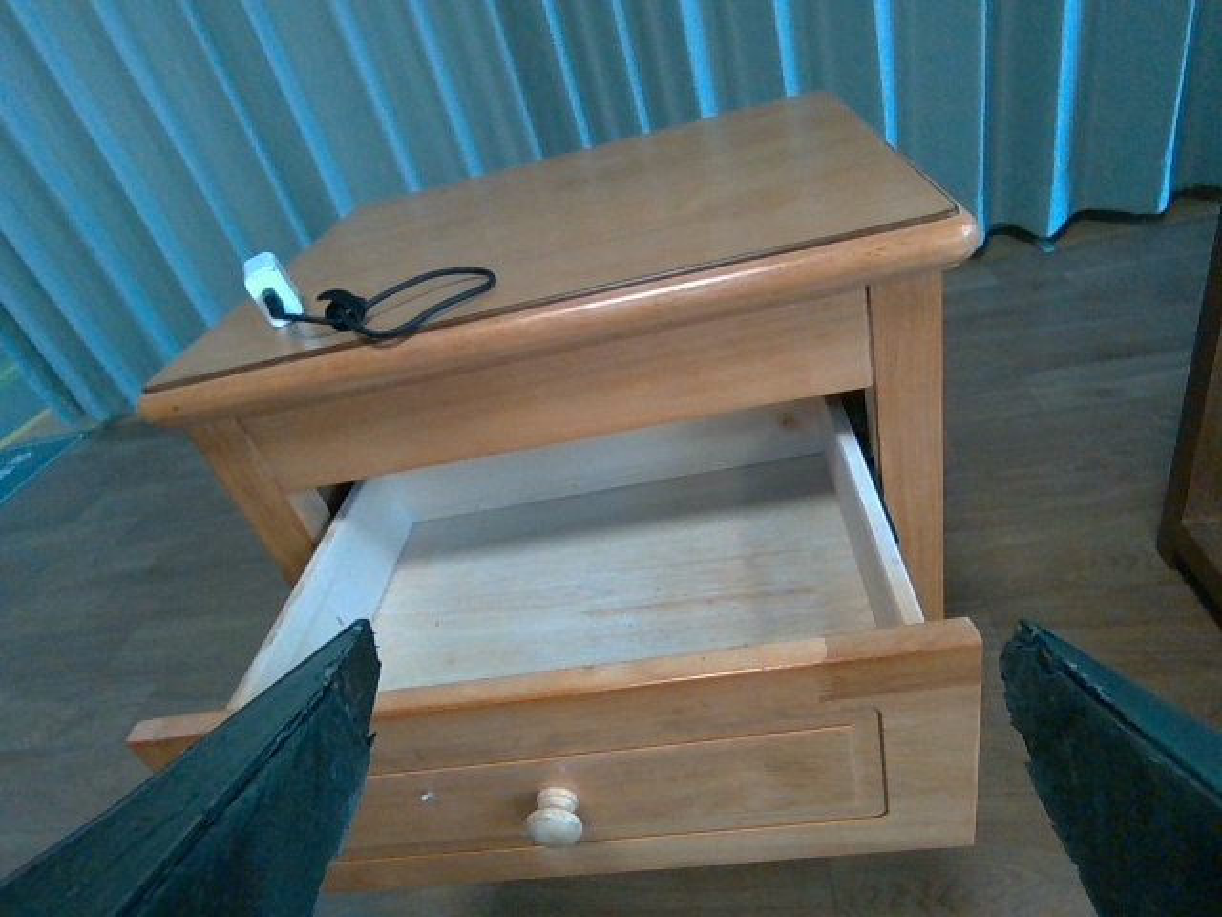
[INFO] the round pale drawer knob at (x=554, y=826) width across: 22mm
[INFO] depth to the round pale drawer knob at (x=554, y=826): 322mm
